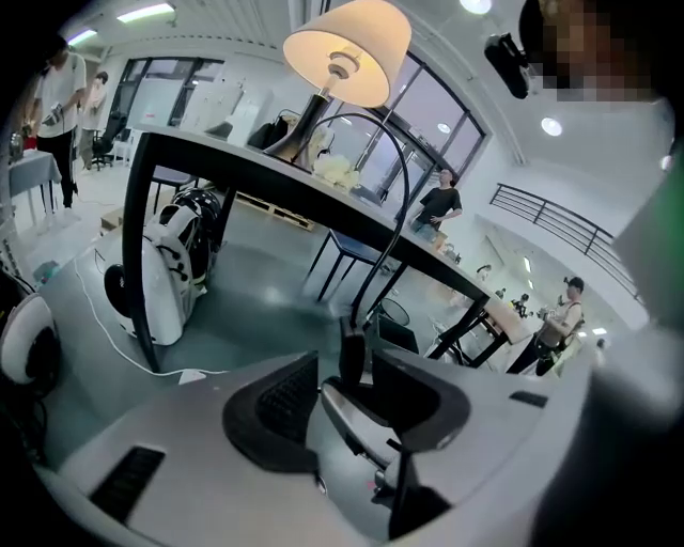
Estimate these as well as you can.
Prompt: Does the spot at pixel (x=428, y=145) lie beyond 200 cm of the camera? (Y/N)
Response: Y

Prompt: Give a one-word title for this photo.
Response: Workshop

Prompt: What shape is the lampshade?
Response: A tapered cone with a flat top

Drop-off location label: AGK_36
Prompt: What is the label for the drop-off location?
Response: AGK_36

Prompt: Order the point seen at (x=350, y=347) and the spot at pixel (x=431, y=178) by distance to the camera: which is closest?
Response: The point seen at (x=350, y=347), I think.

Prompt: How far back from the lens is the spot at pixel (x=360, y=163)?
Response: The spot at pixel (x=360, y=163) sits about 308 cm away.

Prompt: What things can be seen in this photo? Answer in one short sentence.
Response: A lit lamp, a dark-edged table, a black cable, a gripper, a white machine on the floor, windows and several people are in view.

